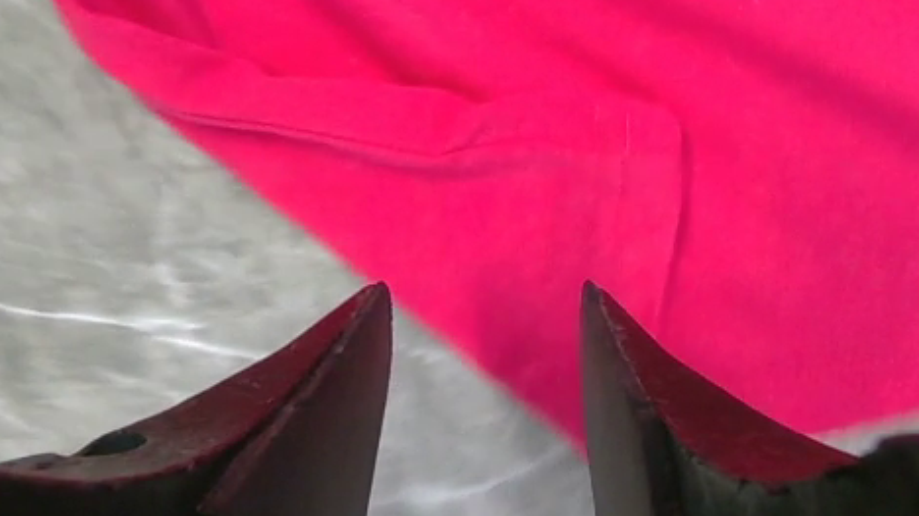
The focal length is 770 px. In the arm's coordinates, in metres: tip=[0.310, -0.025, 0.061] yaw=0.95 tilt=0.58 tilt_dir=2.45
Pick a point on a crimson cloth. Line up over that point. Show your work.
Crimson cloth: at (735, 36)
Where the gripper would land: (481, 225)
Gap right in the picture ≈ 0.061 m
Gap up in the picture ≈ 0.046 m
Picture right, in the arm's axes = (cos(yaw), sin(yaw)) = (cos(0.95), sin(0.95)) = (0.582, 0.813)
Picture up, in the arm's axes = (-sin(yaw), cos(yaw)) = (-0.813, 0.582)
Move = gap right · picture right + gap up · picture up = 0.061 · (0.582, 0.813) + 0.046 · (-0.813, 0.582) = (-0.002, 0.076) m
Target = tip + move = (0.310, -0.025) + (-0.002, 0.076) = (0.308, 0.051) m
Length of the move = √((-0.002)² + 0.076²) = 0.076 m
Lined up before moving (within 0.02 m)? 0.076 ≥ 0.02, so no
